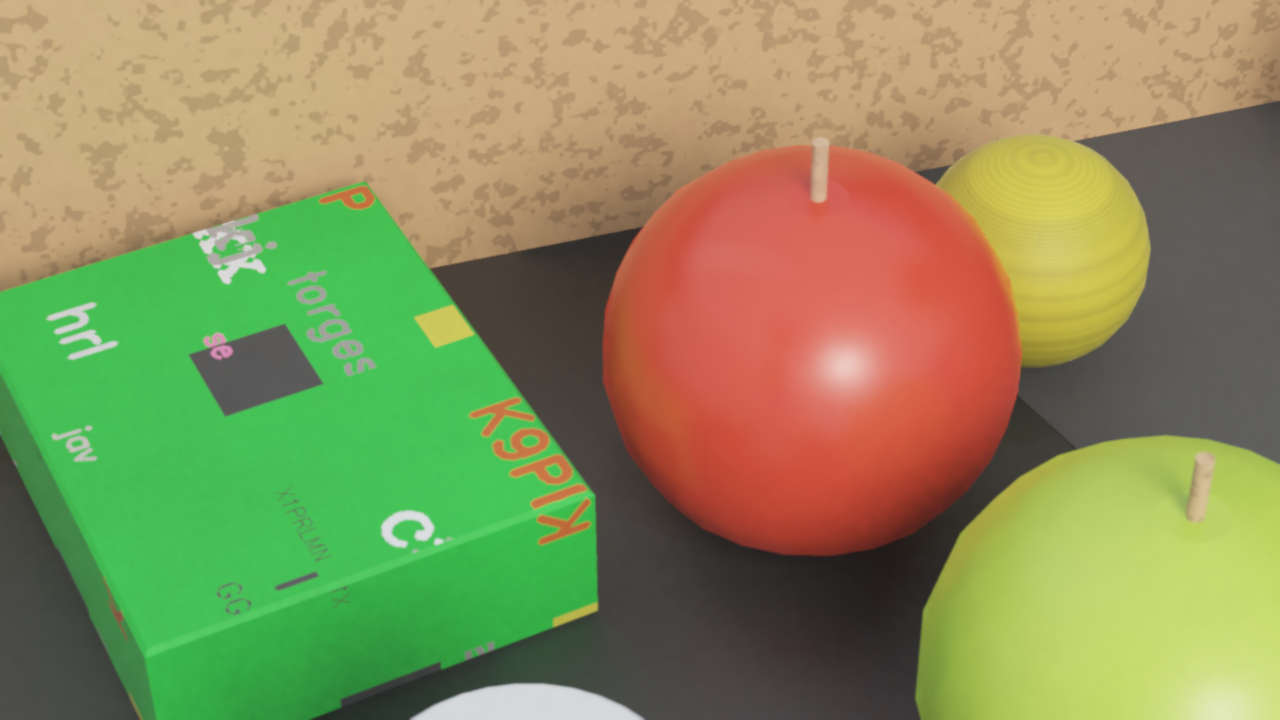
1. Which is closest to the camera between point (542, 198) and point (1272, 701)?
point (1272, 701)
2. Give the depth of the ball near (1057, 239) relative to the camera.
around 42.8 centimeters
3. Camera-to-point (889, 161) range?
around 40.8 centimeters
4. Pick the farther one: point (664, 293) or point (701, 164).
point (701, 164)
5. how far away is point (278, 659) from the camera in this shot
around 38.4 centimeters
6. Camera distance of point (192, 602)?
around 37.7 centimeters
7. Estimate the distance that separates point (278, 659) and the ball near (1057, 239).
around 14.4 centimeters
